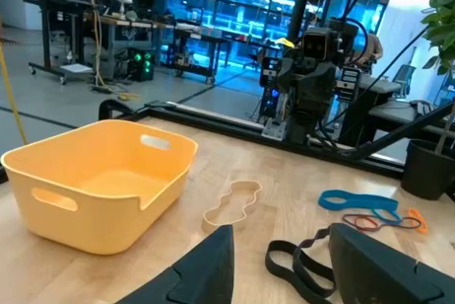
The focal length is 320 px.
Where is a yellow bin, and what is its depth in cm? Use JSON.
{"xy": [97, 178], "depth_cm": 44.0}
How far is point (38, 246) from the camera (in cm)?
31.3
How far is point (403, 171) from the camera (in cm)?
72.6
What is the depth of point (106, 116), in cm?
68.7
